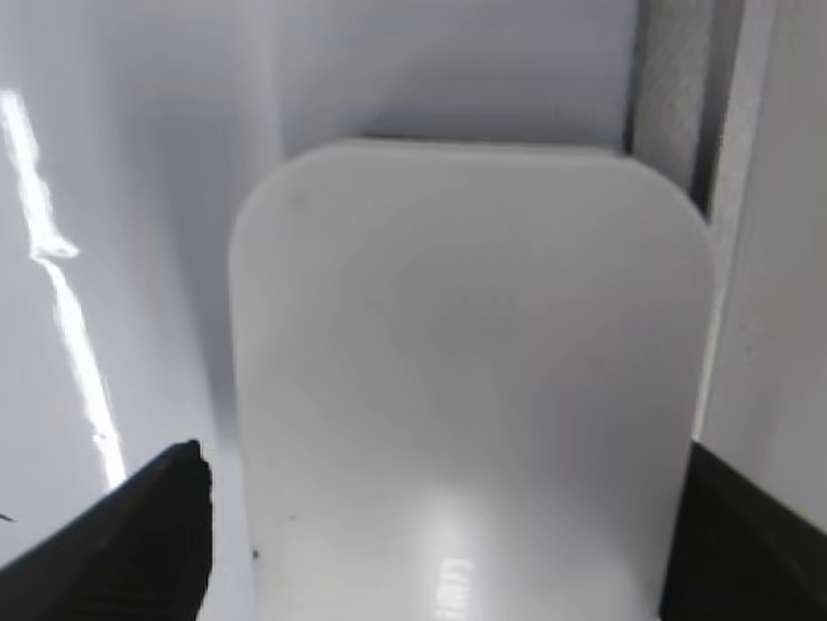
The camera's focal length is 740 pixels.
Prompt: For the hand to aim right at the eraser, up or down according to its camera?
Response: up

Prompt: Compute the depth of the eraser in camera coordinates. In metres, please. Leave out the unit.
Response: 0.10

